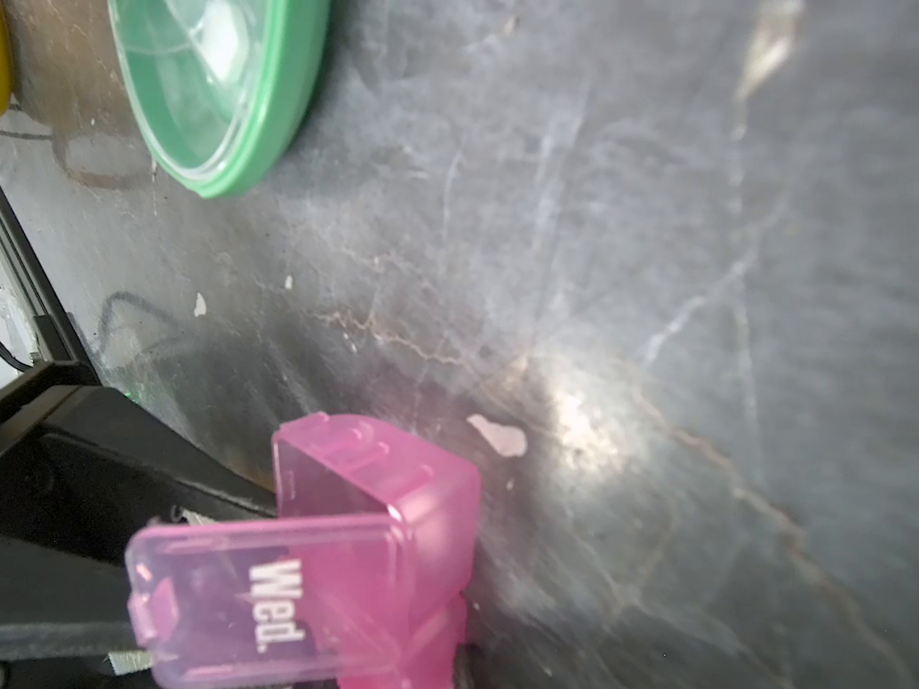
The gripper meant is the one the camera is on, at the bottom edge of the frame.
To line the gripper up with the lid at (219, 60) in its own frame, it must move eleven centimetres up.
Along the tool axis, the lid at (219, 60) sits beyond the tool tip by five centimetres.
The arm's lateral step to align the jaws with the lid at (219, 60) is four centimetres to the left.
